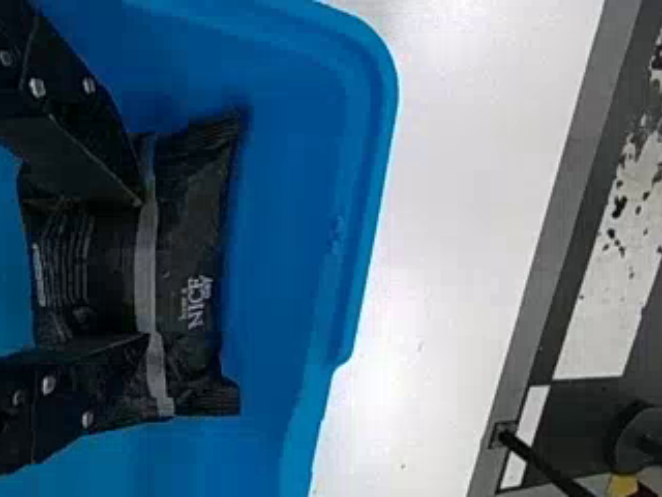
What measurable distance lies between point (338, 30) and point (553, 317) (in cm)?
162.5

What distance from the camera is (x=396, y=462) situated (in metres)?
0.304

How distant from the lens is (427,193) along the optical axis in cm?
26.2

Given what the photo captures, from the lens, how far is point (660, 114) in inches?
60.60

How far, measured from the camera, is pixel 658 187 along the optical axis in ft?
5.357

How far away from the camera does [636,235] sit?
164.5 cm

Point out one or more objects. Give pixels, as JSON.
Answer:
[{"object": "packet", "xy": [193, 278]}]

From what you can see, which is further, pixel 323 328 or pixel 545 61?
pixel 545 61

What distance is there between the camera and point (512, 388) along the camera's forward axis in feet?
5.099

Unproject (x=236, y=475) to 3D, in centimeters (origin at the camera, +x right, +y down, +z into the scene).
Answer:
(-4.4, 10.7, 20.7)

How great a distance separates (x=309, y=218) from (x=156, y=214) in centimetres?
5.6

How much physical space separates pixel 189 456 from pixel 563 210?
1470 mm

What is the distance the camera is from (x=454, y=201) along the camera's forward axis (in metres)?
0.272

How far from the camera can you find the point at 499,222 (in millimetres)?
292

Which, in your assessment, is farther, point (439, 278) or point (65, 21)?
point (439, 278)

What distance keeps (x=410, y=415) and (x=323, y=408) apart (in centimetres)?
14.1

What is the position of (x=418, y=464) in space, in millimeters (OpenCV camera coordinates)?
(60, 150, 315)

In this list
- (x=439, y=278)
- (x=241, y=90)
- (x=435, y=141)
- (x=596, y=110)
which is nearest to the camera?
(x=241, y=90)
